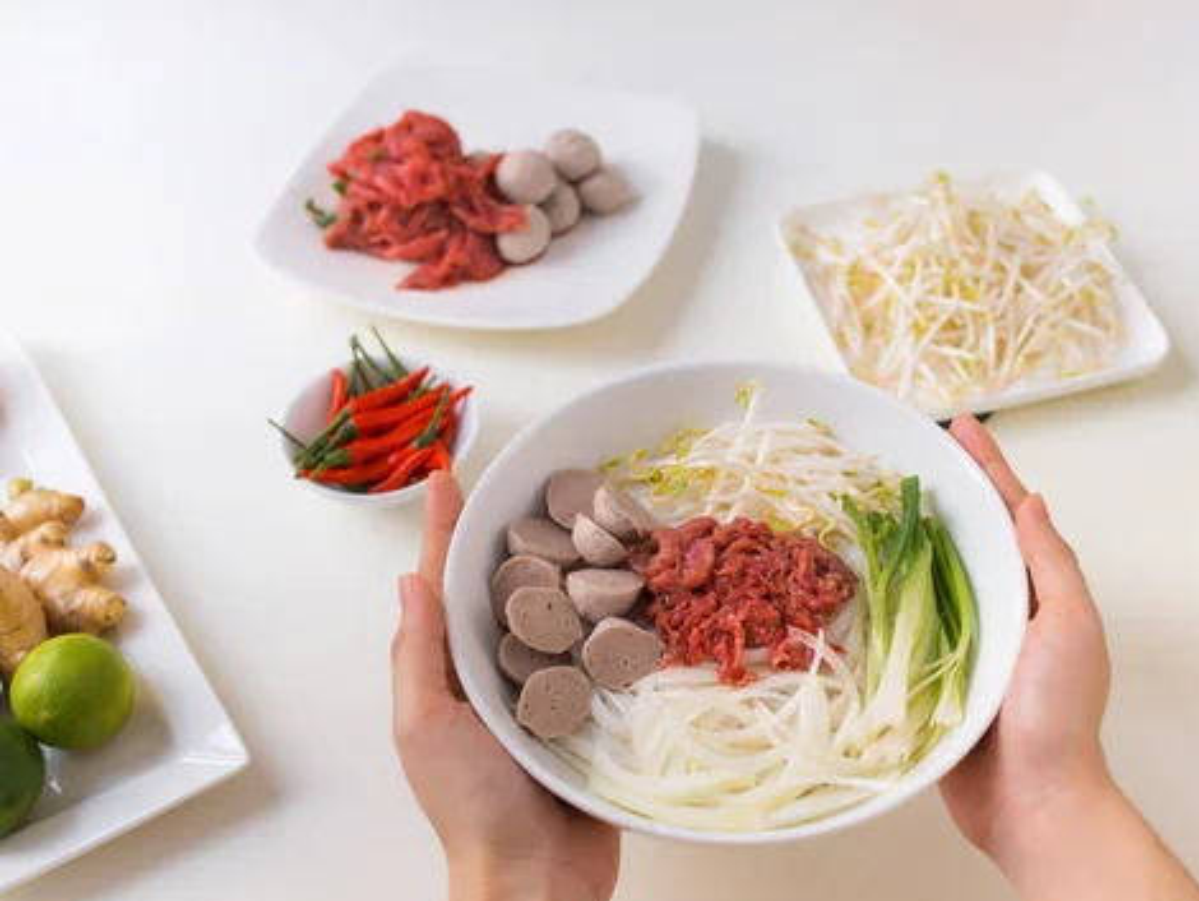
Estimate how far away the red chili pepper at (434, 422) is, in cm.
70.6
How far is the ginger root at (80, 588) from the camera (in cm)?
64.3
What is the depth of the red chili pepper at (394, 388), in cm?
71.5
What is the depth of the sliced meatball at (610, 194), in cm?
82.7
